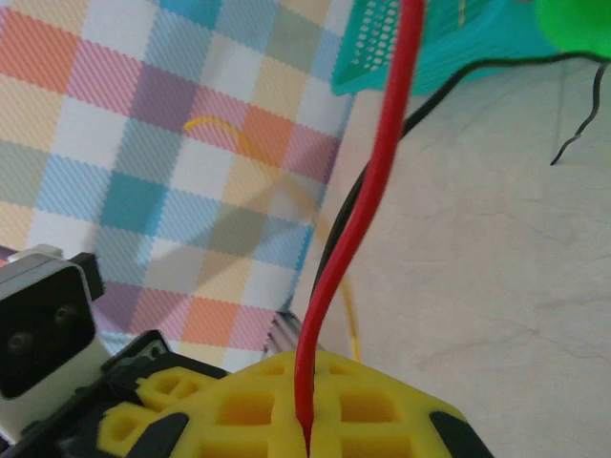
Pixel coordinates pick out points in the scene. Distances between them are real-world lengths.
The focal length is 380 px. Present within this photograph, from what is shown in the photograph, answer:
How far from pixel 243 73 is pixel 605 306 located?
580 mm

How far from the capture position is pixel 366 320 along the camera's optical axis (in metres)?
0.46

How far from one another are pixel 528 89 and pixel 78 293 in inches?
14.72

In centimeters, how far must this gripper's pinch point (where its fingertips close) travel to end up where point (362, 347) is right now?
38.3

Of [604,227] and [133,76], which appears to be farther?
[133,76]

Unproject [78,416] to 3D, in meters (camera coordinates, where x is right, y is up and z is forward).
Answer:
(-0.088, -0.074, 0.147)

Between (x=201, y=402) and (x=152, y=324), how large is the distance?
636 millimetres

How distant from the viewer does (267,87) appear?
64.8cm

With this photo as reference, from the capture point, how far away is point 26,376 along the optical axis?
14.4cm

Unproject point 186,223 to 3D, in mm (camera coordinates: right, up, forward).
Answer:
(-194, 11, 635)

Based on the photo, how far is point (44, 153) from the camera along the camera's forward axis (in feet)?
1.79

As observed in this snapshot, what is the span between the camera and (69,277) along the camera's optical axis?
15.3cm

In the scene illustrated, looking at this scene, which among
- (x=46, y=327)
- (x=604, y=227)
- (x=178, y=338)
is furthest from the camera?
(x=178, y=338)

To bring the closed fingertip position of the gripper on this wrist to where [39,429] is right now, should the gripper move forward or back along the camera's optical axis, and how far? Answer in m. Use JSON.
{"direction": "forward", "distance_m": 0.046}

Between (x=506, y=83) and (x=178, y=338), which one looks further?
(x=178, y=338)

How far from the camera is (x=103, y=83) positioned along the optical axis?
55.8 cm

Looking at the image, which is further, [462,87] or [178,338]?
[178,338]

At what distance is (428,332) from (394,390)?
0.32 meters

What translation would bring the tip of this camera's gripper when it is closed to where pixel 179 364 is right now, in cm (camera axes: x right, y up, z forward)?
(-5.8, -2.7, 8.0)

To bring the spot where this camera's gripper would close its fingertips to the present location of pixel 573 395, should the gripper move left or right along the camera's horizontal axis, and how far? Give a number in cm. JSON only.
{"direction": "right", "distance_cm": 17.4}

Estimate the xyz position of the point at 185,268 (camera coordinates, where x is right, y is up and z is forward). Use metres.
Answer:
(-0.199, -0.066, 0.647)

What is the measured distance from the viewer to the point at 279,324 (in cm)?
69.5

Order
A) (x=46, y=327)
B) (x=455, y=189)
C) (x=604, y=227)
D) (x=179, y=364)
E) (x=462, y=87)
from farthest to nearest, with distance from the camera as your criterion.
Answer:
(x=462, y=87) → (x=455, y=189) → (x=604, y=227) → (x=179, y=364) → (x=46, y=327)

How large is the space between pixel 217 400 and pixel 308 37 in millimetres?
700

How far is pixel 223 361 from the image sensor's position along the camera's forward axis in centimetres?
70.3

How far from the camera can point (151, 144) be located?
0.59 metres

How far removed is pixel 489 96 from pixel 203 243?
0.48 metres
